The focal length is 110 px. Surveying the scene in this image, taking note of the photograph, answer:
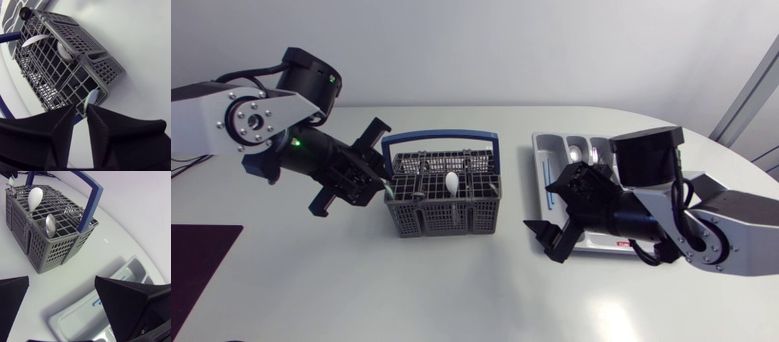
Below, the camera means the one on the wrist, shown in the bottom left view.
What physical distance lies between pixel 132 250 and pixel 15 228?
0.51m

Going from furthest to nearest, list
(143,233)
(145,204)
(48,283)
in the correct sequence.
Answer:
(143,233) → (145,204) → (48,283)

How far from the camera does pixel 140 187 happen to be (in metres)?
0.47

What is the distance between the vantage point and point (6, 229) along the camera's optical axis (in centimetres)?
24.9

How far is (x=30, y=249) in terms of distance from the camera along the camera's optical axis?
7.88 inches

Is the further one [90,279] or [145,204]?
[145,204]

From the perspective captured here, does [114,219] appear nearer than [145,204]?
No

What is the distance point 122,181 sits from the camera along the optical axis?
20.19 inches

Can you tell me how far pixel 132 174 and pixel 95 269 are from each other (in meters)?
0.58

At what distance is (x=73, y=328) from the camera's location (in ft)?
0.64

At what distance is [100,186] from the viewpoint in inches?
5.42

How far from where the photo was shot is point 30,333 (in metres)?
0.15

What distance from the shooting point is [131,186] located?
50.2 centimetres

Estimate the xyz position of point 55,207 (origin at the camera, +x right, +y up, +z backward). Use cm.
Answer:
(-5.9, 10.4, -20.4)

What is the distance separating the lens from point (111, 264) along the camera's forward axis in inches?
14.68

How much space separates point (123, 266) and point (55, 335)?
25.1cm

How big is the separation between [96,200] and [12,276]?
22.4 cm

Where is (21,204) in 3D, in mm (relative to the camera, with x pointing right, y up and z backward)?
(-125, 108, -172)

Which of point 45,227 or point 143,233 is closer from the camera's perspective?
point 45,227

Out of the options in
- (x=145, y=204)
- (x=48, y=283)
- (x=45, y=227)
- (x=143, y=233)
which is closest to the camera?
(x=45, y=227)

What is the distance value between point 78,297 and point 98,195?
0.22m

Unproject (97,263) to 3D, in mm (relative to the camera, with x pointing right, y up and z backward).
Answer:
(37, -22, -342)

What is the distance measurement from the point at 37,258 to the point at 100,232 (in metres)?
0.33
